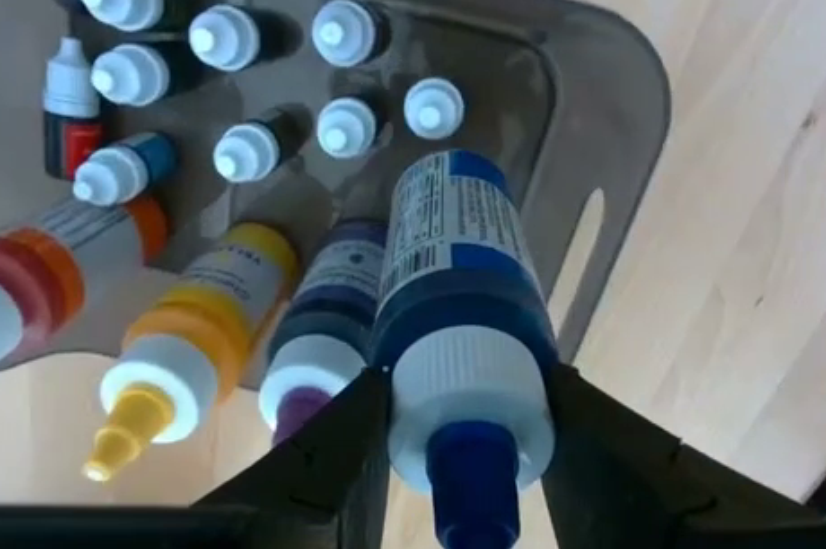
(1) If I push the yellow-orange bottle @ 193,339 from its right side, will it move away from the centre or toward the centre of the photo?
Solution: away from the centre
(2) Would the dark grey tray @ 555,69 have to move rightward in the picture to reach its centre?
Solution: no
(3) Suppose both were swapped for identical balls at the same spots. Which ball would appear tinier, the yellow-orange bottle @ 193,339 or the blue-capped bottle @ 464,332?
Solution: the yellow-orange bottle
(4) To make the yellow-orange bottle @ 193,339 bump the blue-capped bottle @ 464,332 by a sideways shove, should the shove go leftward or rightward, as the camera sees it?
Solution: rightward
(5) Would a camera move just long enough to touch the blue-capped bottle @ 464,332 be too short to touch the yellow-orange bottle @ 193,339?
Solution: yes
